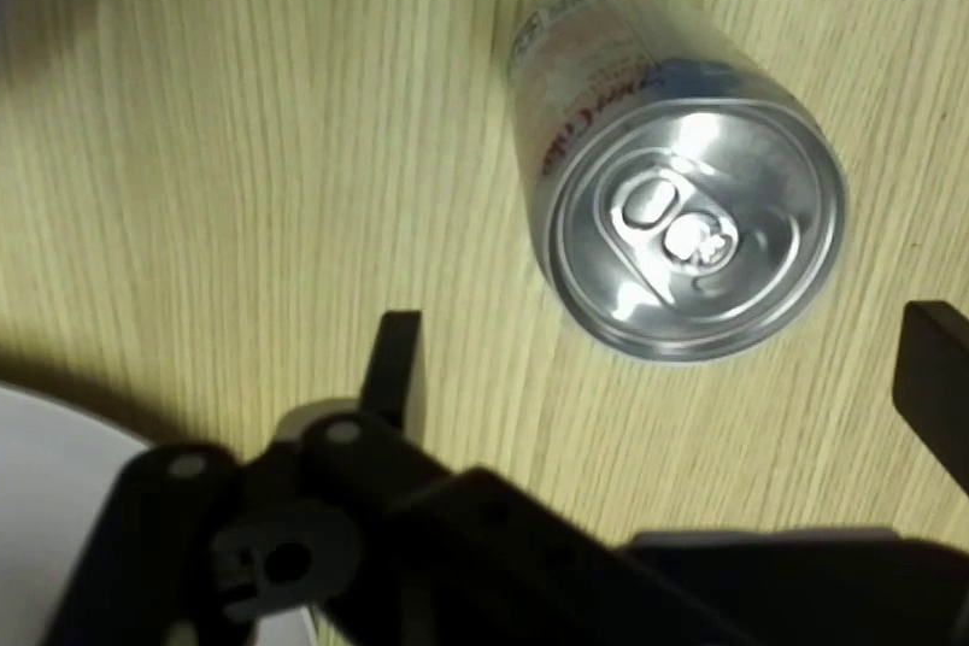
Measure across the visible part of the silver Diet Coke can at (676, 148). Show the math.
Actual span ≈ 5.3 cm
Opposite edges: (552, 288), (751, 64)
Span in pixels = √((751 - 552)² + (288 - 64)²) = 300 px
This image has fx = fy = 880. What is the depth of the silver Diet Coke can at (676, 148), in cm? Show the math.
Depth = focal length × actual span / span in pixels = 880 × 5.3 / 300 = 15.5 cm
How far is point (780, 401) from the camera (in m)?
0.303
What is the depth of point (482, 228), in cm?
26.9
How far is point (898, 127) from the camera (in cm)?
25.9
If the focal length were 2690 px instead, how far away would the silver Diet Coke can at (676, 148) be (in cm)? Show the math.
Depth = focal length × actual span / span in pixels = 2690 × 5.3 / 300 = 47.5 cm
